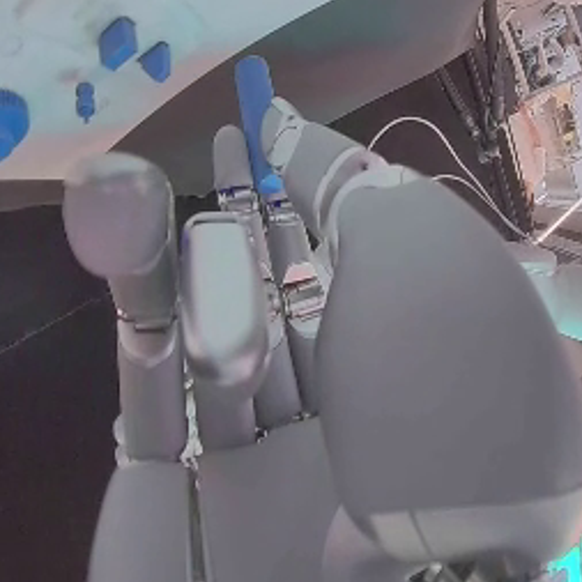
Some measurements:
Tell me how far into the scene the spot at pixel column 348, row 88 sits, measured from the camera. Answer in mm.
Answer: Around 469 mm.
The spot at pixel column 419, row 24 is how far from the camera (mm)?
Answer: Around 317 mm.
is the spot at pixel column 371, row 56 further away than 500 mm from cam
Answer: No.
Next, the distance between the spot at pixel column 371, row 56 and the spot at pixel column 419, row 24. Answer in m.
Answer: Around 0.080 m.
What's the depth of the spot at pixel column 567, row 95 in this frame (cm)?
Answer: Around 214.0 cm.
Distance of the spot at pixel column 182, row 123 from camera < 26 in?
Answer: Yes.
